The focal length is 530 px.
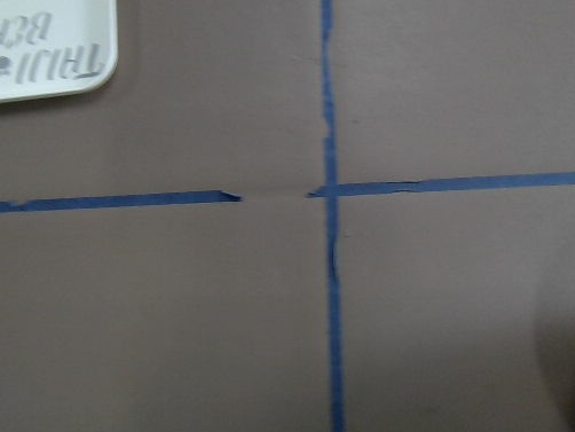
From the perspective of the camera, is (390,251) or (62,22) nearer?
(390,251)

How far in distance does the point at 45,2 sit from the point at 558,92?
45.0 centimetres

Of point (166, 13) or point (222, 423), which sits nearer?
point (222, 423)

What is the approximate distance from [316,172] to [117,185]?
0.17m

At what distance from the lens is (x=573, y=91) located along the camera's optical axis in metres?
0.43

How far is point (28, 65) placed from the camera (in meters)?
0.47

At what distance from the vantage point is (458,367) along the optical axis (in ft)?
1.32

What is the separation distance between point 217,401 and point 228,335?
0.167 ft

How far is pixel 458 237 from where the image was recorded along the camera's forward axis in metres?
0.42

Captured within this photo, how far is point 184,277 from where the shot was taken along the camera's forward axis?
426mm

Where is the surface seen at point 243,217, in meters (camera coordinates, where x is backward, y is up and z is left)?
(-0.431, -0.001, 0.036)

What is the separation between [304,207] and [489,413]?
8.16 inches

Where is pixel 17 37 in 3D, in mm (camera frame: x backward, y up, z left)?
(-471, 161, 243)

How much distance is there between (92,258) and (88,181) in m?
0.07

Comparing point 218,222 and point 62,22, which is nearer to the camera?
point 218,222

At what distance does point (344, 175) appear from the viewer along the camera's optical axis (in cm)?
43.2

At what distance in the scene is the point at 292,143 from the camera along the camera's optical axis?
439 millimetres

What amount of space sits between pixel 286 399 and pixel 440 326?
0.13 m

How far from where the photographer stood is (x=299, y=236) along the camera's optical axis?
426mm

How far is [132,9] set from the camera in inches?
18.46

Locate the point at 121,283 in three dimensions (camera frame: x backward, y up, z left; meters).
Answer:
(-0.429, -0.055, 0.135)
